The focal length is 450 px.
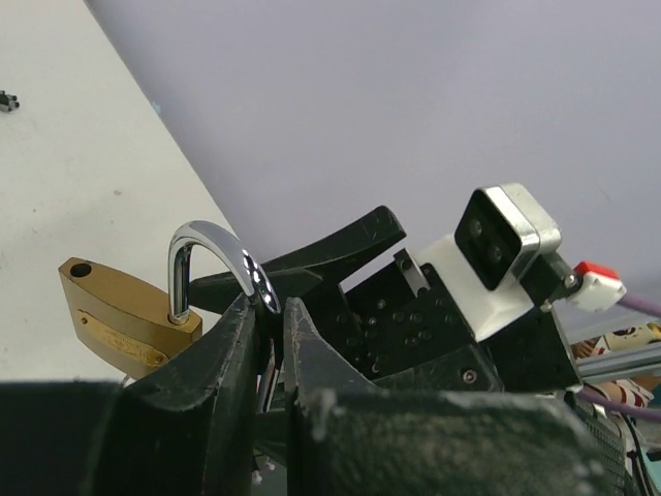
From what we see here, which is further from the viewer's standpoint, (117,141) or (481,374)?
(117,141)

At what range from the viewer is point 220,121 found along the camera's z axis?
0.81 m

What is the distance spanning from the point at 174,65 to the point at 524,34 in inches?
22.35

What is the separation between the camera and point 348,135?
0.75 metres

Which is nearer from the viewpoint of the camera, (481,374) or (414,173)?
(481,374)

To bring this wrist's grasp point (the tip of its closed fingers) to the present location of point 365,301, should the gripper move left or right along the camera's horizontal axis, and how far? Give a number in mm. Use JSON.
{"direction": "right", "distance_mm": 39}

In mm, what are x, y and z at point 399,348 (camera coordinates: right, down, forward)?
(34, 51, 232)

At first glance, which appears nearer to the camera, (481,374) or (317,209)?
(481,374)

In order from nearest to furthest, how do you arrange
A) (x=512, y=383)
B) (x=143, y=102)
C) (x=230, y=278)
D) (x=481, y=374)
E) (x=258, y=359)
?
1. (x=258, y=359)
2. (x=481, y=374)
3. (x=230, y=278)
4. (x=512, y=383)
5. (x=143, y=102)

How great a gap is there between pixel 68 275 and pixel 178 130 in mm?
716

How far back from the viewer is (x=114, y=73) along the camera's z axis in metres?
0.74

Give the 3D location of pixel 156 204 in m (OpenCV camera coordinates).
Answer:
(-0.283, -0.071, 0.704)

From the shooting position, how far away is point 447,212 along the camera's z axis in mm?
759

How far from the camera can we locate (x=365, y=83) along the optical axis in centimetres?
70.7

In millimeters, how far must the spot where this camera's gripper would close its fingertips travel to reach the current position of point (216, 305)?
86

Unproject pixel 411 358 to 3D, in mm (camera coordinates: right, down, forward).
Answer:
(40, 55, 226)

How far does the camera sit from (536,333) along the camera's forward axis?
272 mm

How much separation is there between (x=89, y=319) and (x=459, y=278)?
0.18m

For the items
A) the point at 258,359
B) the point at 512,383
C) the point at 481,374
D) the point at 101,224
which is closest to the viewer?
the point at 258,359

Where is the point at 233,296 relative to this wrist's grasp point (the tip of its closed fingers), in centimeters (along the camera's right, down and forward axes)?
(-3.0, 0.6, 7.7)

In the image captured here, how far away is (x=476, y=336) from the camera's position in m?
0.23

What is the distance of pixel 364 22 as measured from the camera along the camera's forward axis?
67.2 cm

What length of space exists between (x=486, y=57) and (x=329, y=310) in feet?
1.79

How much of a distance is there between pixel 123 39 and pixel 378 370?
0.82m

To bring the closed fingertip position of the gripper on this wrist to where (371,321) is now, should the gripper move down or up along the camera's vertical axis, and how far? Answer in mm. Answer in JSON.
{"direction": "down", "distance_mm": 22}

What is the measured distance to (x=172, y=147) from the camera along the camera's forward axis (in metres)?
0.79

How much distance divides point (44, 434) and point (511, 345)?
0.28 meters
